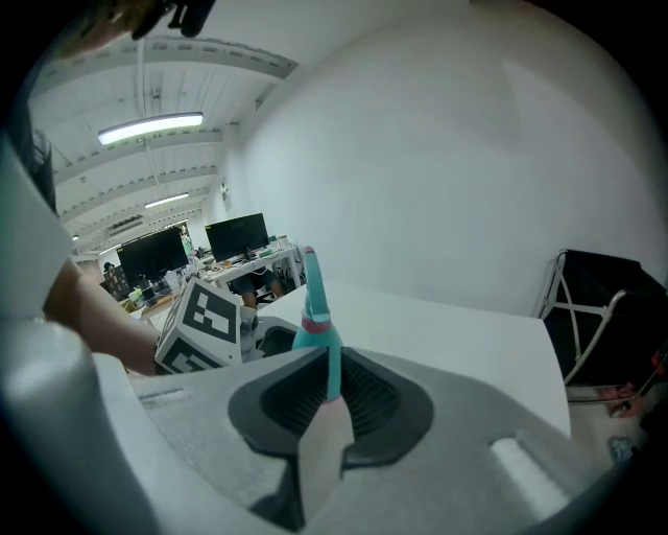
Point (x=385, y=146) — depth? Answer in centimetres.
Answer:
85.9 centimetres
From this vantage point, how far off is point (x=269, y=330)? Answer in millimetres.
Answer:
193 millimetres
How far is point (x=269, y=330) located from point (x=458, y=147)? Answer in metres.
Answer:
1.149 metres
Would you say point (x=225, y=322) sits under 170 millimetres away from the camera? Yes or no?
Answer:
Yes
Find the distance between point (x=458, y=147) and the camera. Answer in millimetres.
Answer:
608 millimetres
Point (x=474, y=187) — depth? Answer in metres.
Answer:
0.645 metres
